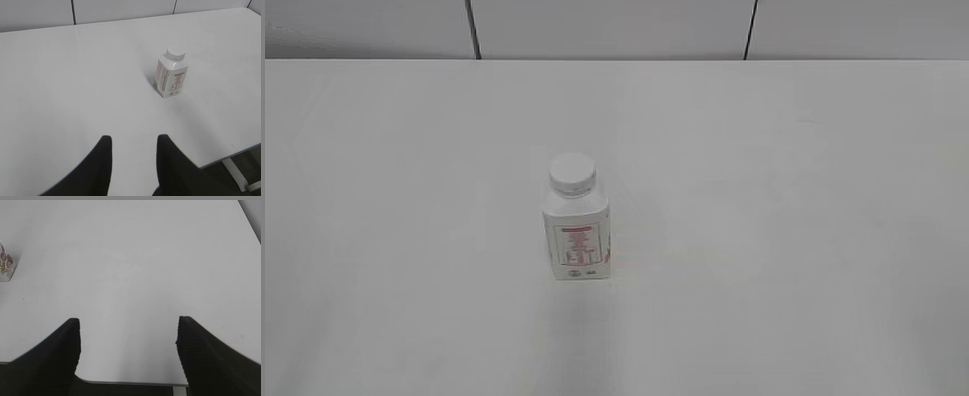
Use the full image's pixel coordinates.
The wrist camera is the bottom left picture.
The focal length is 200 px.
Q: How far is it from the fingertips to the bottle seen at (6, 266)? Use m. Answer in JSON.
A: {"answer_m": 0.385}
